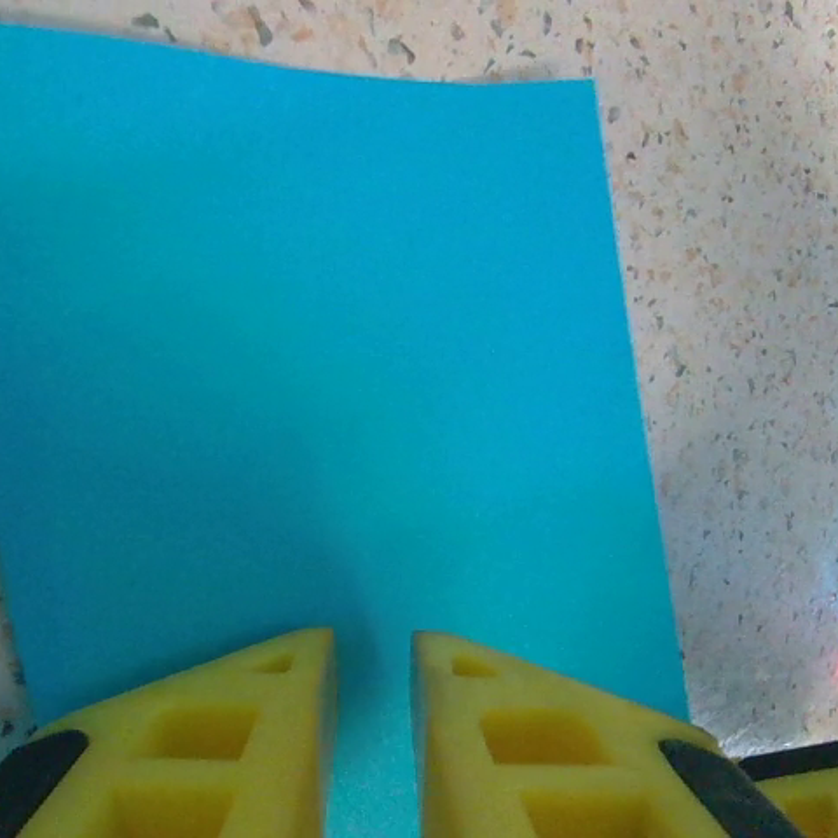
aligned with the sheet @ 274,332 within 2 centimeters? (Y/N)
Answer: N
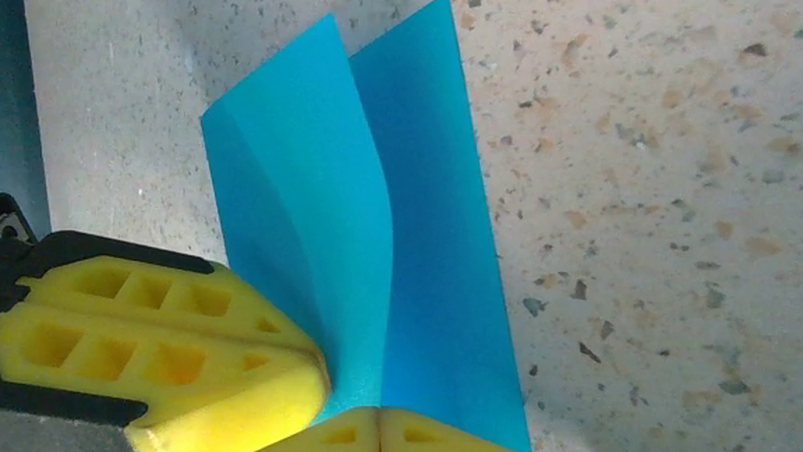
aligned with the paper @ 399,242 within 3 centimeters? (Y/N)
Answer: Y
